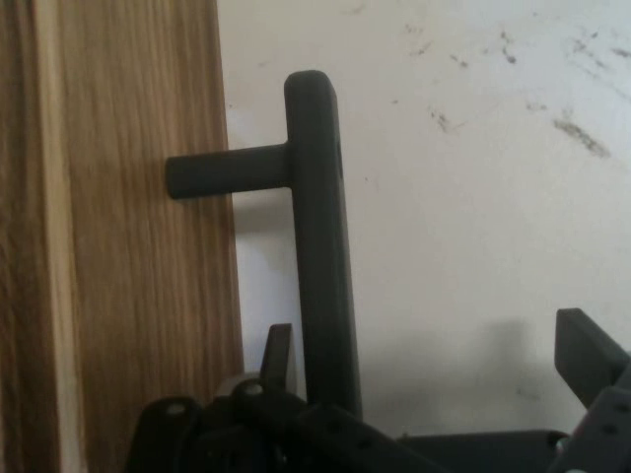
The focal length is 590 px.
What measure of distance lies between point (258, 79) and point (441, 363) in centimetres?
14.1

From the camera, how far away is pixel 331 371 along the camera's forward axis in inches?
6.86

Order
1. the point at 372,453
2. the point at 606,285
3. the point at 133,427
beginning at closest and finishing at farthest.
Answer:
the point at 372,453 → the point at 133,427 → the point at 606,285

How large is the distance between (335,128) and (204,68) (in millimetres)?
82

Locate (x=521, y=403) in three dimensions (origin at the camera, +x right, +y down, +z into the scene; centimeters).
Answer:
(7.8, 6.4, 23.0)

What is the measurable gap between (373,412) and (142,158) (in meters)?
0.135

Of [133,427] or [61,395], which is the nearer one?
[61,395]

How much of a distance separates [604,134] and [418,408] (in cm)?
12.8

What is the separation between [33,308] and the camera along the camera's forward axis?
13.1 centimetres

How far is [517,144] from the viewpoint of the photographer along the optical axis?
0.770ft

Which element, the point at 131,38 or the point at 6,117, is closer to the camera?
the point at 6,117

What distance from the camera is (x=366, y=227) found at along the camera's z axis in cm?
24.5

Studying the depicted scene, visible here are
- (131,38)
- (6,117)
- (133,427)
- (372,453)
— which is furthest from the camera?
(131,38)

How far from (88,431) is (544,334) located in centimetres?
16.6

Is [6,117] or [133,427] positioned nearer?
[6,117]

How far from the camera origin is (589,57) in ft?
0.758

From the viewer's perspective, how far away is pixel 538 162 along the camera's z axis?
0.233m

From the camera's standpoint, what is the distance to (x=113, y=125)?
0.166 meters

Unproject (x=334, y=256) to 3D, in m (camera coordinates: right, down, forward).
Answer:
(0.006, 0.006, 0.177)

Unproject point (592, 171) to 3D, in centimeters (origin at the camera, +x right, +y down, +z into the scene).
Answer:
(10.5, -2.4, 22.9)

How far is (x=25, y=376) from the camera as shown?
129mm

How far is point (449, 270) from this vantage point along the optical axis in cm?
23.7

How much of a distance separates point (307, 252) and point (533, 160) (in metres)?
0.109
